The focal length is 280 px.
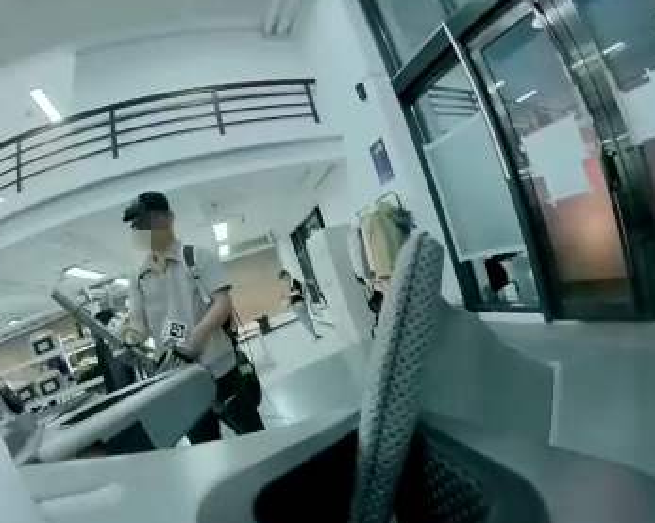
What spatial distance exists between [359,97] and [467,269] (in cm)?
220.6

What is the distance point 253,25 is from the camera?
363.3 centimetres

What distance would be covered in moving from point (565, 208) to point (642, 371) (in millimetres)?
1202

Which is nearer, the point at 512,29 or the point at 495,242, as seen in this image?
the point at 512,29

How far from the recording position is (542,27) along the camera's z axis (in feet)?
4.06

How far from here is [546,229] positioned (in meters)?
1.73

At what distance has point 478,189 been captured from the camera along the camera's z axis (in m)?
2.25

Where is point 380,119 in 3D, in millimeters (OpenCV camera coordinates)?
(501, -1471, 2734)

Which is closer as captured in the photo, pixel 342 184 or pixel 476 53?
pixel 476 53

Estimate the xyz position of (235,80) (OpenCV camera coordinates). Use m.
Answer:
(-1.312, -2.395, 3.487)

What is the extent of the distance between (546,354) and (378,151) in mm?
2490

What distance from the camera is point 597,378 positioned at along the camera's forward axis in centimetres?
99.5

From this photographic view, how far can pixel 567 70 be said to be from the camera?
47.98 inches

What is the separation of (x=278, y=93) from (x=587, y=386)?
4421mm

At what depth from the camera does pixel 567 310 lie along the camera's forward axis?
1.70 meters

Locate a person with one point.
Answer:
(176, 306)

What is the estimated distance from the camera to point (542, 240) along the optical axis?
178.5 centimetres

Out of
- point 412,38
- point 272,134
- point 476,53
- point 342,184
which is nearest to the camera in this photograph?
point 476,53
